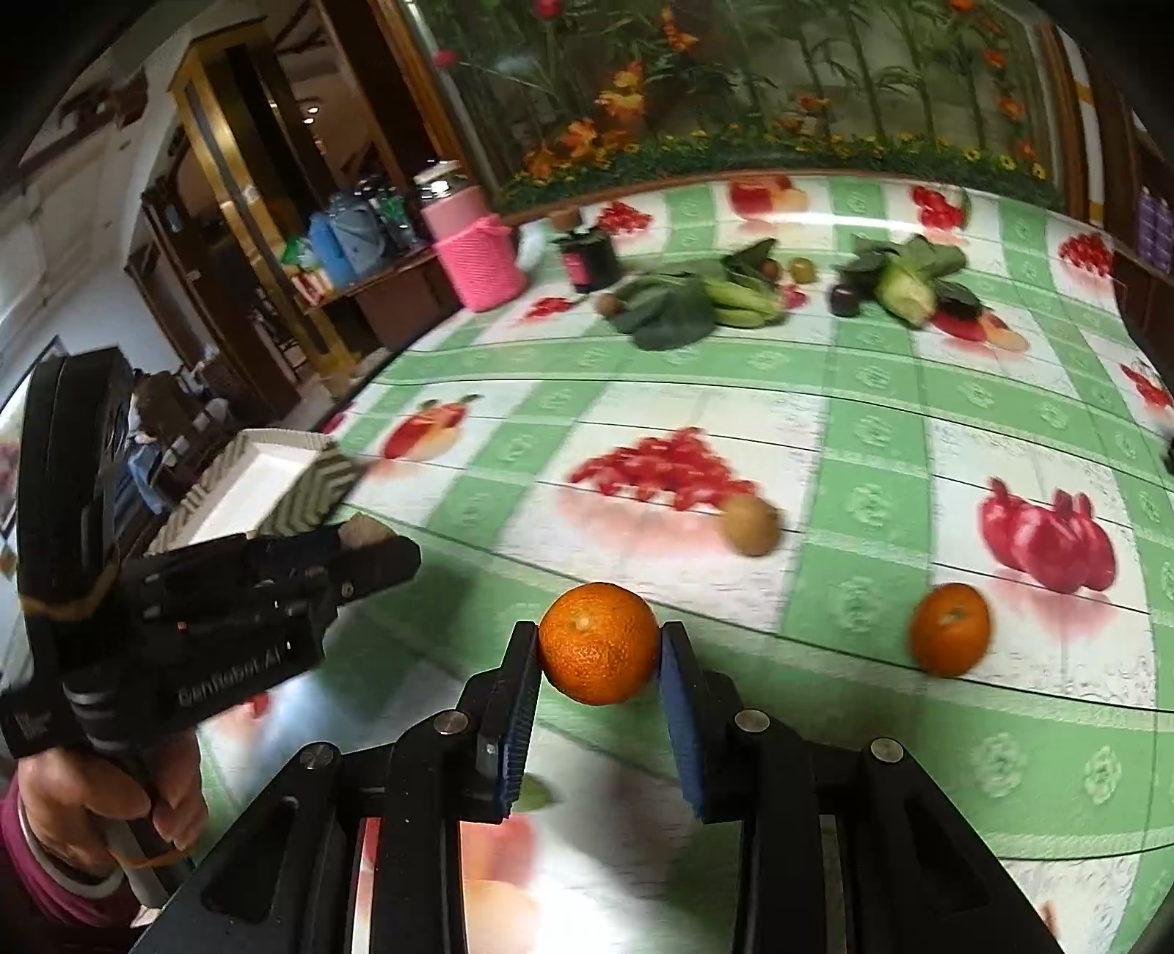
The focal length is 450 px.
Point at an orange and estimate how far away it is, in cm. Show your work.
Location: (598, 642)
Edge pixels: (599, 582), (599, 706)
Size in pixels = 706 - 582 = 124 px
Physical size ≈ 3.2 cm
Distance = focal length × physical size / size in pixels = 450 × 3.2 / 124 = 11.6 cm
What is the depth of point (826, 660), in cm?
13.7
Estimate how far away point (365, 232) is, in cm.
119.9
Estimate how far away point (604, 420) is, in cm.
26.0
